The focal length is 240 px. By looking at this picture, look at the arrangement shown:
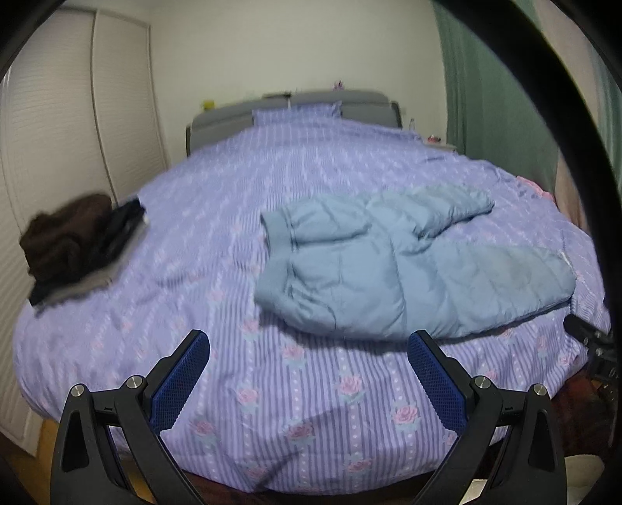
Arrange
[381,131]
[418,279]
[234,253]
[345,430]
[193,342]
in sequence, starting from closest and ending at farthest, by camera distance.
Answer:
1. [193,342]
2. [345,430]
3. [418,279]
4. [234,253]
5. [381,131]

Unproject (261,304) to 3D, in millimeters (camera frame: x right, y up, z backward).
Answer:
(-52, -43, -255)

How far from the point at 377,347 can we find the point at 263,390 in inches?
4.86

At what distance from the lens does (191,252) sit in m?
0.395

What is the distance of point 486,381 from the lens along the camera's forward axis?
0.062 meters

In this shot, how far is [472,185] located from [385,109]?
62.18 inches

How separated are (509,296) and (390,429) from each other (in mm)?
218

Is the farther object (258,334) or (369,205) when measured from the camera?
(369,205)

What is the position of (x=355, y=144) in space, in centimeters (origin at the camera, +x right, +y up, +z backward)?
(22.1, 57.3, -102.6)

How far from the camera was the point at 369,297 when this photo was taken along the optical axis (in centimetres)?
23.4

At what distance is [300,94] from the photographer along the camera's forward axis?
5.569 feet

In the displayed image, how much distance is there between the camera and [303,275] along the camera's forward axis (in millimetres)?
265

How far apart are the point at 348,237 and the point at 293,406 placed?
0.220 meters

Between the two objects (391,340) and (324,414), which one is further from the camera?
(391,340)

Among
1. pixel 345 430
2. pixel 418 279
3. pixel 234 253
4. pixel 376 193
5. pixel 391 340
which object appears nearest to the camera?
pixel 345 430

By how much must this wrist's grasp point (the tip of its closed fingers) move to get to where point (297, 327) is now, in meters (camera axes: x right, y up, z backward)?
(-0.012, -0.028, -0.110)

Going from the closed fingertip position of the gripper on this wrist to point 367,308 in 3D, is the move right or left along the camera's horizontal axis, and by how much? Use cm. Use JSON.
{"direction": "right", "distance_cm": 5.7}

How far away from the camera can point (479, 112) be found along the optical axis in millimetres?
1257

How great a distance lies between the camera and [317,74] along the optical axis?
1.703 metres

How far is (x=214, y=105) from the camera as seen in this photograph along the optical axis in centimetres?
180.0

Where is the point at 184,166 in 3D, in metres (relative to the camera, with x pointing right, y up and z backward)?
(-0.770, 0.618, -1.259)

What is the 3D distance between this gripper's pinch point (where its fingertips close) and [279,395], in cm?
12.1

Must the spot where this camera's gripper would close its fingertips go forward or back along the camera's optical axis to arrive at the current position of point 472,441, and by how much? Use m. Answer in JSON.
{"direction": "back", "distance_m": 0.090}

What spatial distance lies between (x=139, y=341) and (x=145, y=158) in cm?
223.8

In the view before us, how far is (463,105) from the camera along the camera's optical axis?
1.418m

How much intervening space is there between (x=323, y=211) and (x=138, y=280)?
0.339 metres

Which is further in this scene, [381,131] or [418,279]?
[381,131]
